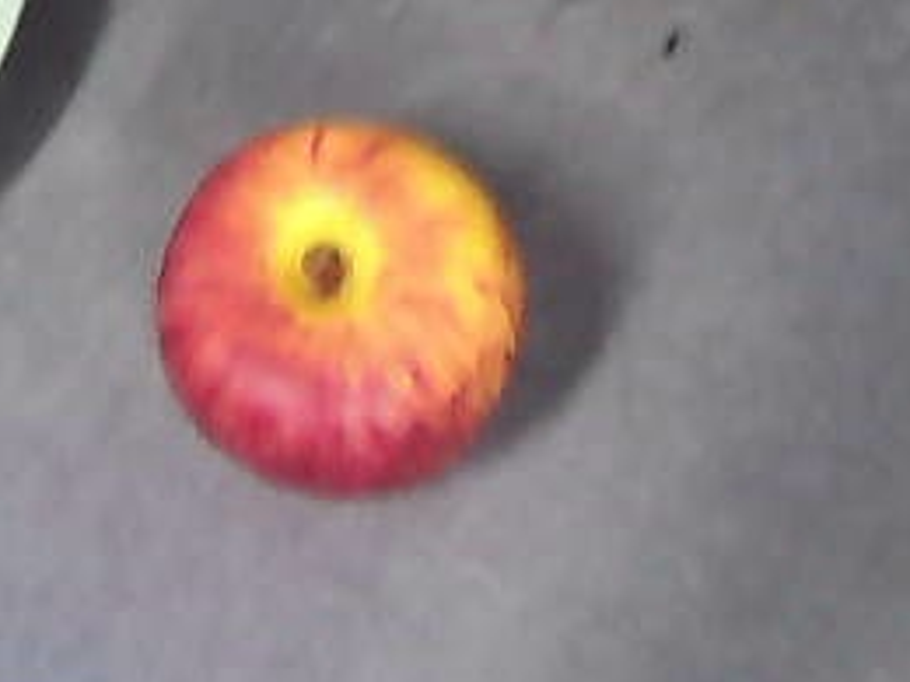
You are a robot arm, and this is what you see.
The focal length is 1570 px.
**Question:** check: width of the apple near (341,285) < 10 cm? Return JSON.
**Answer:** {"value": true}

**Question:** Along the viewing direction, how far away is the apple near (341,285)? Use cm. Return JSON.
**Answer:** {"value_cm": 29.4}

